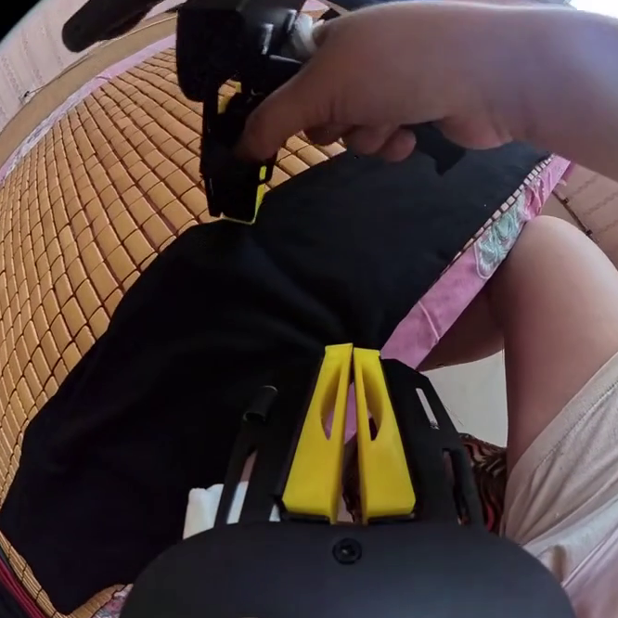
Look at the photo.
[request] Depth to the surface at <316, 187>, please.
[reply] About 292 mm
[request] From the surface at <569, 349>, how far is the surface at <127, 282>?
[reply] About 496 mm
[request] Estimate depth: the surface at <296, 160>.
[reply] About 321 mm
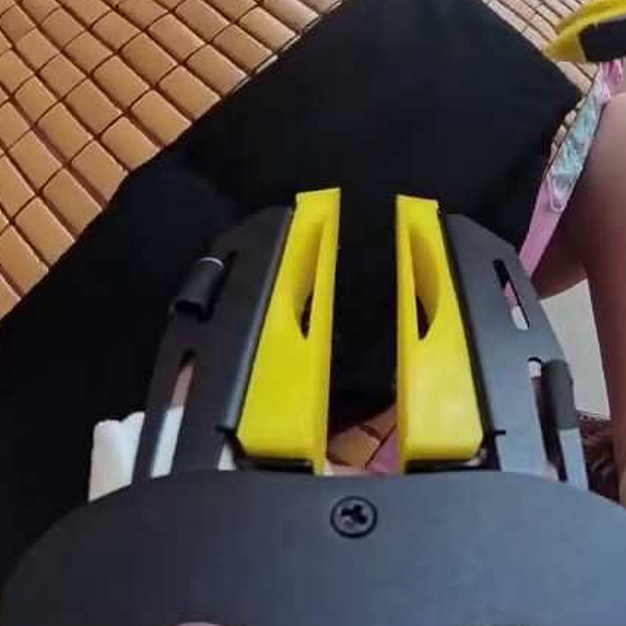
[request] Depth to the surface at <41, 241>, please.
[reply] About 268 mm
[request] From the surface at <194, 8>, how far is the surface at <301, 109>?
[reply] About 144 mm
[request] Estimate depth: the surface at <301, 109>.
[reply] About 286 mm
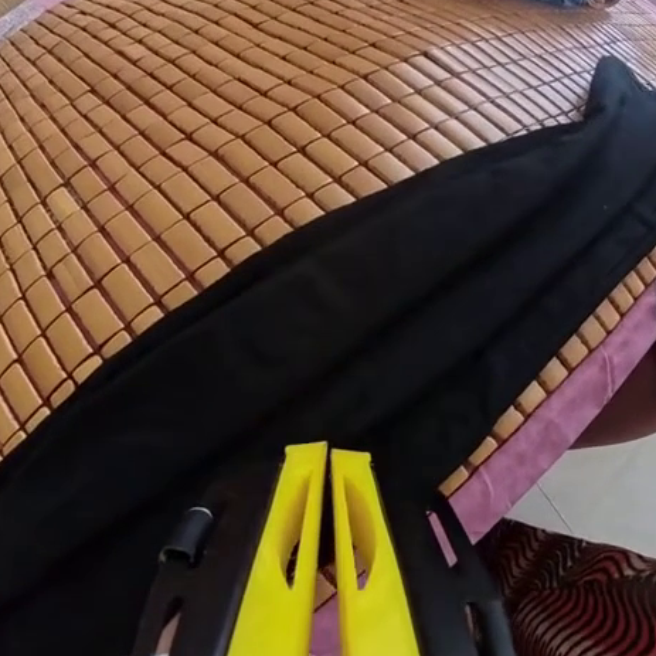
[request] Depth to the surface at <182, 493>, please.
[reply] About 216 mm
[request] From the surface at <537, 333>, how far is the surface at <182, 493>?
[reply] About 266 mm
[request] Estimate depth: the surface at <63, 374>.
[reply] About 260 mm
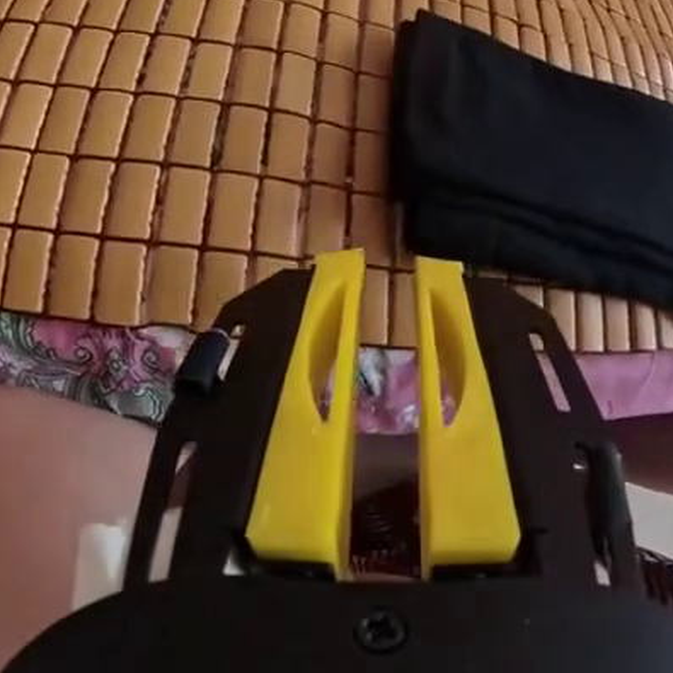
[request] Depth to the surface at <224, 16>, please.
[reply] About 276 mm
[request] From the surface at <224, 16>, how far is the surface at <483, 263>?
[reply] About 245 mm
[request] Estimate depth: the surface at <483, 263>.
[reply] About 297 mm
